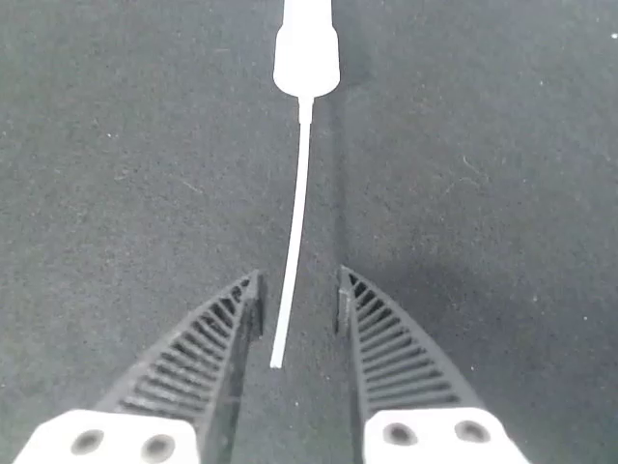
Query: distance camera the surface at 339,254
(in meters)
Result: 0.152 m
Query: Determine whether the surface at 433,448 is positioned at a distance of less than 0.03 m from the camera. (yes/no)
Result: No
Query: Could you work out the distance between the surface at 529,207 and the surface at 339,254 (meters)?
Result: 0.066 m
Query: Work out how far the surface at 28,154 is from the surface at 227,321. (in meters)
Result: 0.119 m
